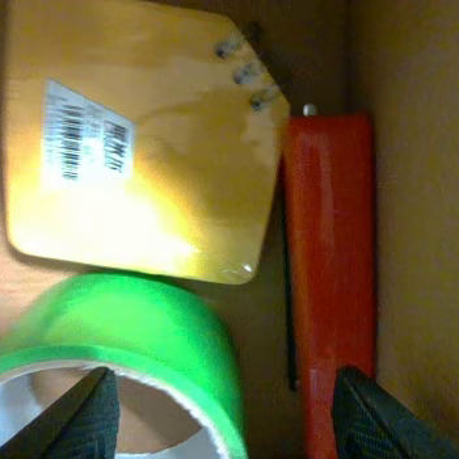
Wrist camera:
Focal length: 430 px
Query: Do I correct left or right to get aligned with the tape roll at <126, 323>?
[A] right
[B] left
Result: [B] left
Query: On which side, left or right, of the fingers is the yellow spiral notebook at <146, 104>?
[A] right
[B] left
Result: [B] left
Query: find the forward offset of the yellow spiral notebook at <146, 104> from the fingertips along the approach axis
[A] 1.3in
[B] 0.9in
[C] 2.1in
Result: [C] 2.1in
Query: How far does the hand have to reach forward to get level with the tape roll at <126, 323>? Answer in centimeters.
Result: 2.5cm
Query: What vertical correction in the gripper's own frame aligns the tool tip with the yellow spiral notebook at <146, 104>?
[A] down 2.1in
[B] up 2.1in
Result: [B] up 2.1in
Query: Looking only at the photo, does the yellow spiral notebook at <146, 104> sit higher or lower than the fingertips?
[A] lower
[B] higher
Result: [B] higher
